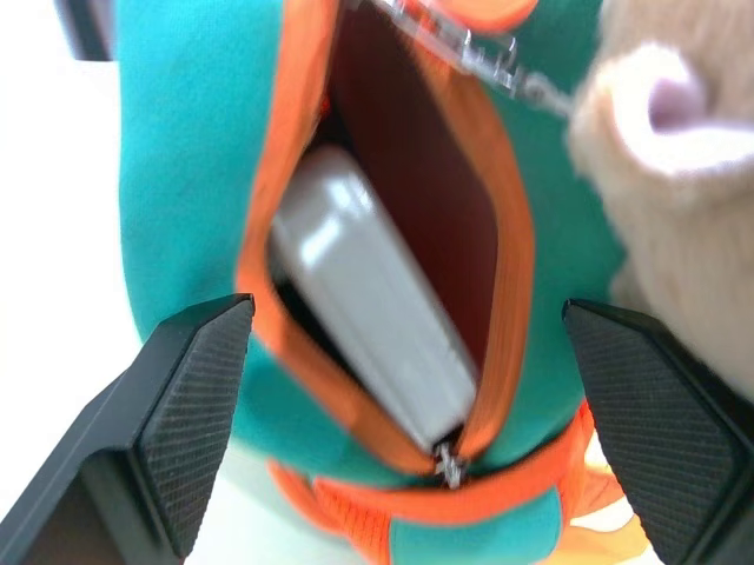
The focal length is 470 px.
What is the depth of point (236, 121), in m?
0.081
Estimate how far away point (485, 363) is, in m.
0.104
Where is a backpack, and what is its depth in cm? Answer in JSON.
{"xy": [231, 82], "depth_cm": 7.9}
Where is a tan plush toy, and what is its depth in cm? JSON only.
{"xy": [661, 134], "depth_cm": 6.3}
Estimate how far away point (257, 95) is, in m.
0.080
